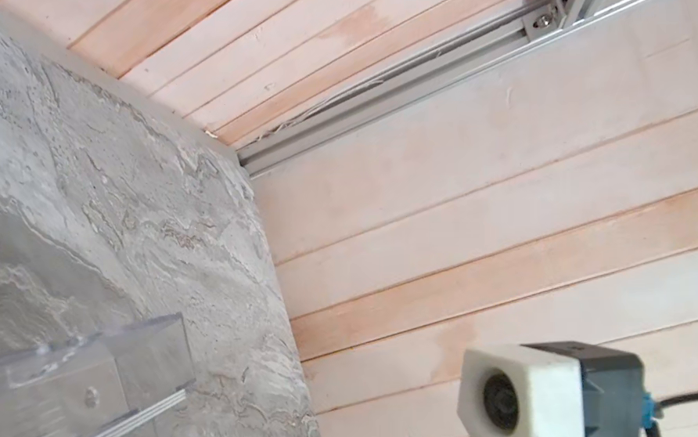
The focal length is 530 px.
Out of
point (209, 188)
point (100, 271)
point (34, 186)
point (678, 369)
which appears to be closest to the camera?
point (34, 186)

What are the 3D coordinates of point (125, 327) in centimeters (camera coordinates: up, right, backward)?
(-5.9, -13.2, -28.8)

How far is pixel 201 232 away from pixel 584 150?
1.446 ft

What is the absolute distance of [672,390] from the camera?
646 mm

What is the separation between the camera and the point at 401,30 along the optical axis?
1.980 ft

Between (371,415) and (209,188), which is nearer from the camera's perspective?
(209,188)

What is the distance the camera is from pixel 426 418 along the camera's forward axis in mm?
671

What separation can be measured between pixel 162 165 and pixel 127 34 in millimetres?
95

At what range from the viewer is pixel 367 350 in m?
0.688

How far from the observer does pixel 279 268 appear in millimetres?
711

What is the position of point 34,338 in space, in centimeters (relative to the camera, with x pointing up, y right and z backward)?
(-5.1, -14.7, -21.7)

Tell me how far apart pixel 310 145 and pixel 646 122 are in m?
0.352

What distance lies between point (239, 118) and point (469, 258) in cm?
31.1

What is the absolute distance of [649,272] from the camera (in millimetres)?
659

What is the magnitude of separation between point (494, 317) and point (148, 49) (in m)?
0.476

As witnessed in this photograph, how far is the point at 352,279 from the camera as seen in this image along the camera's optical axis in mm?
698

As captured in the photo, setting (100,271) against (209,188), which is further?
(209,188)

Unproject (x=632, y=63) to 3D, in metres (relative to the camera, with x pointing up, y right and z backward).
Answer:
(0.142, 0.279, -0.675)

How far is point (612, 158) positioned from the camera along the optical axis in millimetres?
671

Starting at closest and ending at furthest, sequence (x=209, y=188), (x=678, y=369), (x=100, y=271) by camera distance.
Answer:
(x=100, y=271)
(x=209, y=188)
(x=678, y=369)

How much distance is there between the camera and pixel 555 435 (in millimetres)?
180

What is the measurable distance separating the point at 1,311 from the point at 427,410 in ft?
1.844

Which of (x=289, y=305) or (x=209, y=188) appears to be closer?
(x=209, y=188)
